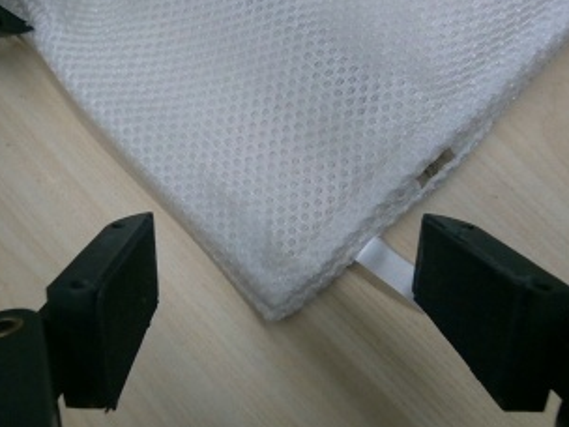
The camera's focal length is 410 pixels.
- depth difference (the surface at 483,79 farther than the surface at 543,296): 8.1cm.
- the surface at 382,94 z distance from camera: 15.0cm.
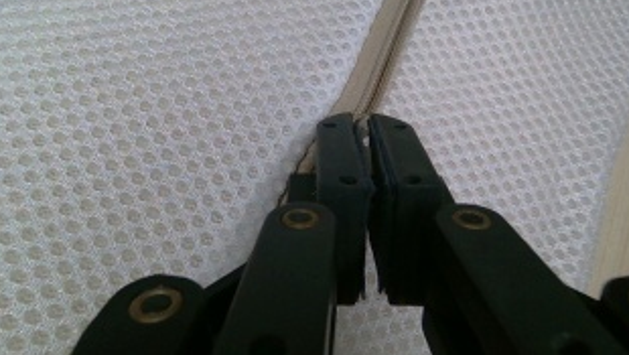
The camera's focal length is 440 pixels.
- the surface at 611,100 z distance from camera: 13.7cm.
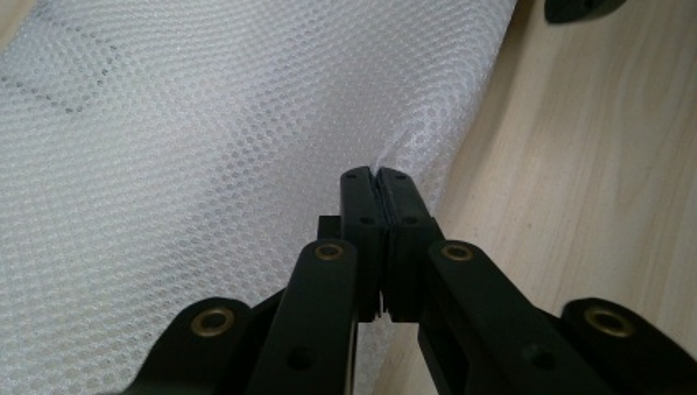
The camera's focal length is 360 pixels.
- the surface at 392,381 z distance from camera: 11.8cm.
